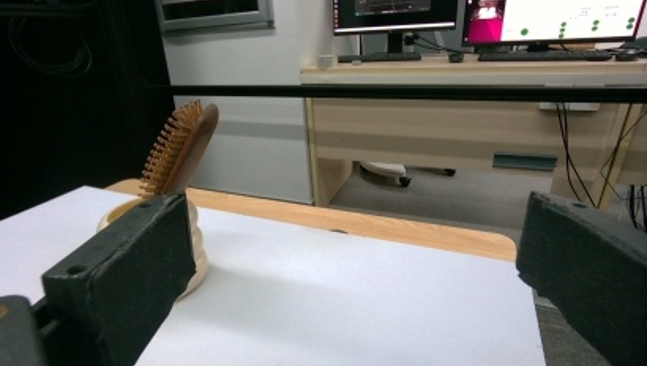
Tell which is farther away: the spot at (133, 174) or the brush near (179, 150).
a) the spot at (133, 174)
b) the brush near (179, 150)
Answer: a
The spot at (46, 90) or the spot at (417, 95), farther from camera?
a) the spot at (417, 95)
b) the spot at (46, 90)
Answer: b
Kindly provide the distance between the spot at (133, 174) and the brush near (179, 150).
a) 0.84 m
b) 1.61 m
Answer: b
